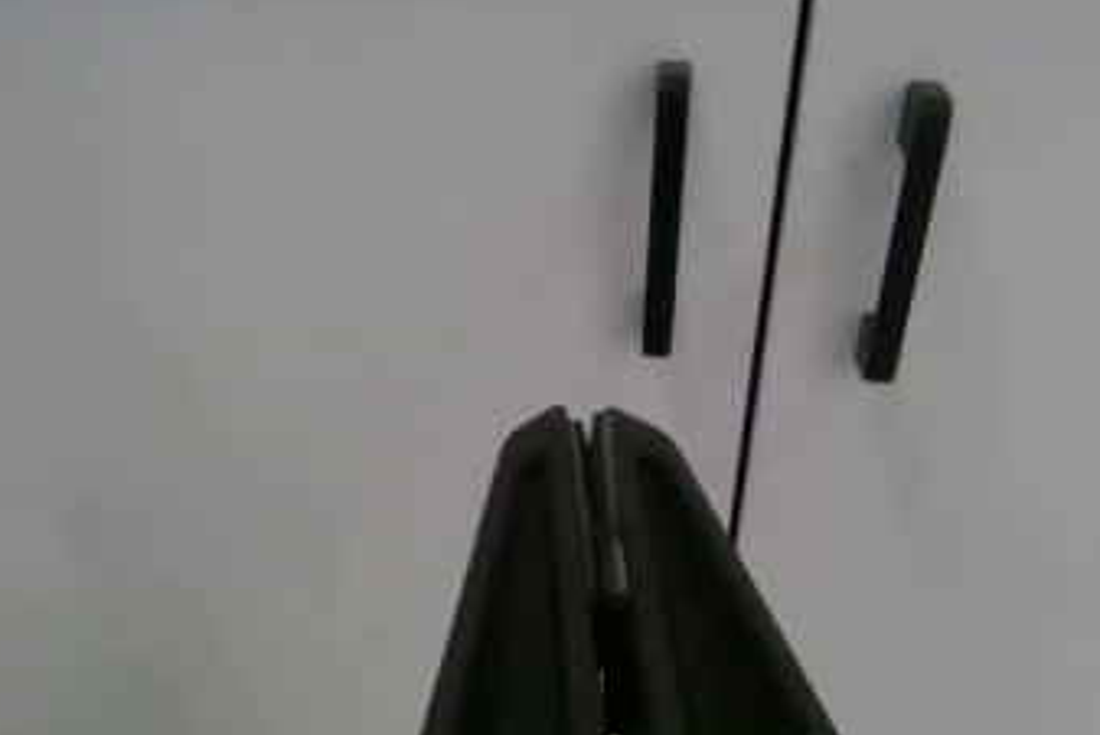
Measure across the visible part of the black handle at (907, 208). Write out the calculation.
True size ≈ 10.1 cm
Opposite edges: (874, 382), (932, 83)
Size in the image = √((932 - 874)² + (382 - 83)²) = 305 px
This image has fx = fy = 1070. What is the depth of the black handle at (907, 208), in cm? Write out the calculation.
Distance = focal length · true size / size in the image = 1070 · 10.1 / 305 = 35.4 cm
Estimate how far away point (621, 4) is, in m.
0.350
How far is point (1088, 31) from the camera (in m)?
0.330
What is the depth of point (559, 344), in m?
0.421
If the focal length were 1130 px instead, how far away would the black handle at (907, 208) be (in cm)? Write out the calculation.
Distance = focal length · true size / size in the image = 1130 · 10.1 / 305 = 37.4 cm
